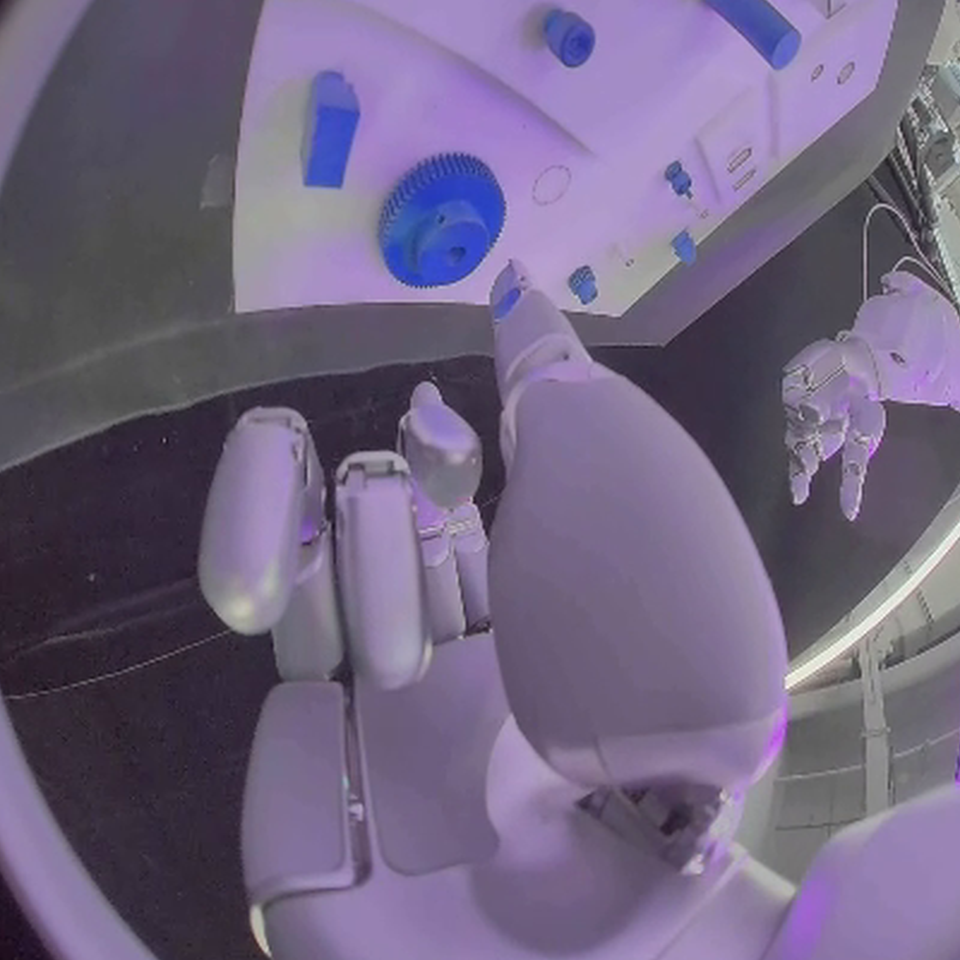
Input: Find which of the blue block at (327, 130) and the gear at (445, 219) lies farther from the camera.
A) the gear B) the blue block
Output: A) the gear
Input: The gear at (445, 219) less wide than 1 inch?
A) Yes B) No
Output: B) No
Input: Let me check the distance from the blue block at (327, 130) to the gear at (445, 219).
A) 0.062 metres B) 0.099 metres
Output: A) 0.062 metres
